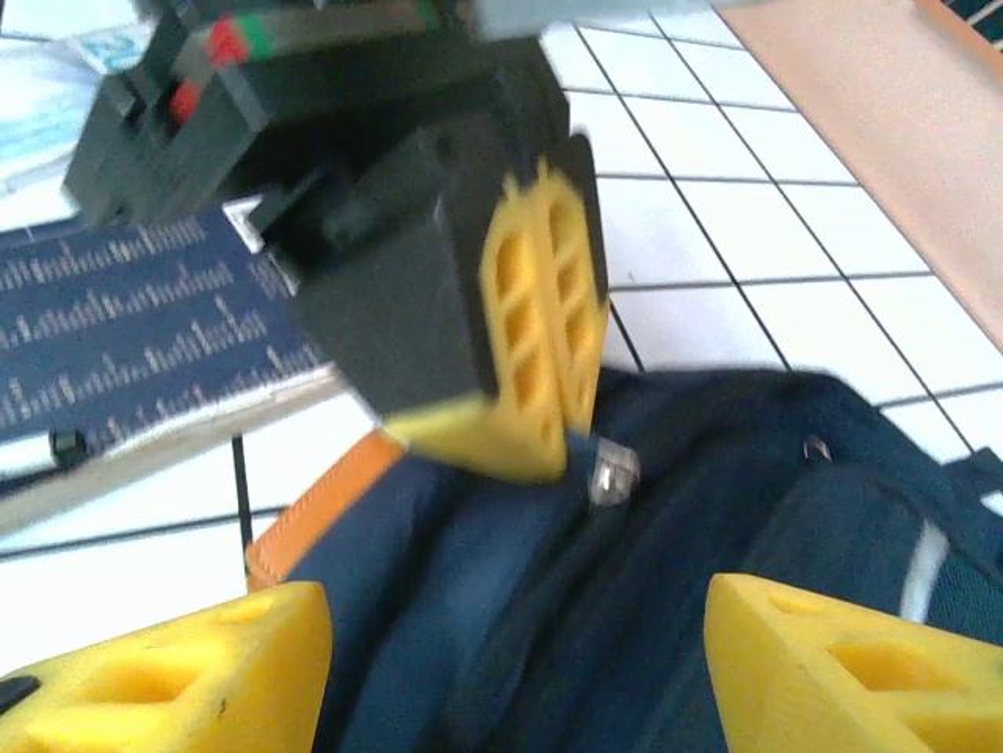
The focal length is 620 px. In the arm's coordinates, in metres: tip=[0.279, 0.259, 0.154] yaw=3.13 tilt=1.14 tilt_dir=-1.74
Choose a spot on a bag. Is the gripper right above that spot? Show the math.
Bag: pixel (510, 618)
Where the gripper would land: (432, 688)
Offset right in the image ≈ 0.015 m
Offset up in the image ≈ 0.013 m
Image right, in the arm's axes = (cos(yaw), sin(yaw)) = (cos(3.13), sin(3.13)) = (-1.000, 0.012)
Image up, in the arm's axes = (-sin(yaw), cos(yaw)) = (-0.012, -1.000)
Move = offset right * image right + offset up * image up = 0.015 * (-1.000, 0.012) + 0.013 * (-0.012, -1.000) = (-0.015, -0.013) m
New position = tip + move = (0.279, 0.259) + (-0.015, -0.013) = (0.264, 0.246) m
Length of the move = sqrt((-0.015)^2 + (-0.013)^2) = 0.01985 m
Lined up (within 0.02 m)? 0.01985 < 0.02, so yes
